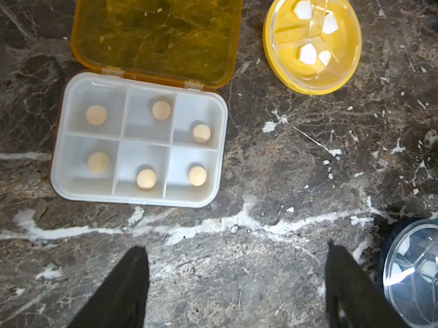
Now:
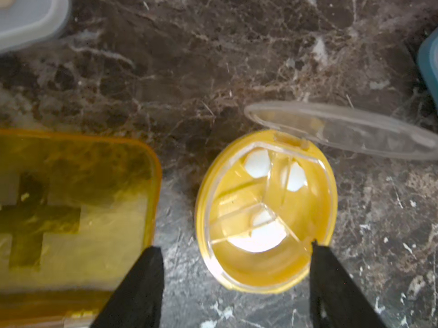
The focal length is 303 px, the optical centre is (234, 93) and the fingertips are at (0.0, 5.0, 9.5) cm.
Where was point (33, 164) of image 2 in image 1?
out of view
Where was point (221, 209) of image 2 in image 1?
[279, 40]
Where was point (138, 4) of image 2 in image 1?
out of view
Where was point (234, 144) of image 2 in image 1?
out of view
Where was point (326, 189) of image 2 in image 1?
[352, 30]
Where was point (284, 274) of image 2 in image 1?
[325, 83]
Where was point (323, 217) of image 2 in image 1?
[350, 53]
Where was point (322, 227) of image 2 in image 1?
[350, 60]
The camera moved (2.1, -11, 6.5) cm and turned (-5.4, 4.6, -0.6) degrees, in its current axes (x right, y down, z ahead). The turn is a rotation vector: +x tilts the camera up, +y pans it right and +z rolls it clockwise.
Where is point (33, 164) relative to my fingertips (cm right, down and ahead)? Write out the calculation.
Same point in image 1: out of view, so can't triangulate
Depth by eye ≈ 12.4 cm
Right of the camera ≈ -8.2 cm
Down from the camera ≈ 2.7 cm
Offset = (right, down, depth) − fingertips = (-8.2, 2.7, 12.4) − (0.0, 5.0, 9.5) = (-8.2, -2.3, 2.9) cm
Is that point where the fingertips would close? no
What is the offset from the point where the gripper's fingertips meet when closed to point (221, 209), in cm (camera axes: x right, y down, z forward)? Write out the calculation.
Same point in image 1: (279, 40)
Lens distortion: small
With the camera's turn undone = (279, 40) rotated by (5.4, -4.6, 0.6) degrees = (256, 11)
Parallax in y = 11 − 209 = -198 px
Pixels from centre = 11 − 93 = -82 px
Depth = (focal length × move down − pixels from centre × move ahead) / parallax = (303 × (-11) − (-82) × 6.5) / (-198) = (-3333 − (-533)) / (-198) = -2800 / (-198) = 14.1 cm
Right of the camera ≈ -0.6 cm
Down from the camera ≈ 5.0 cm
Offset = (right, down, depth) − fingertips = (-0.6, 5.0, 14.1) − (0.0, 5.0, 9.5) = (-0.6, 0.0, 4.6) cm
Is that point where the fingertips would close? no
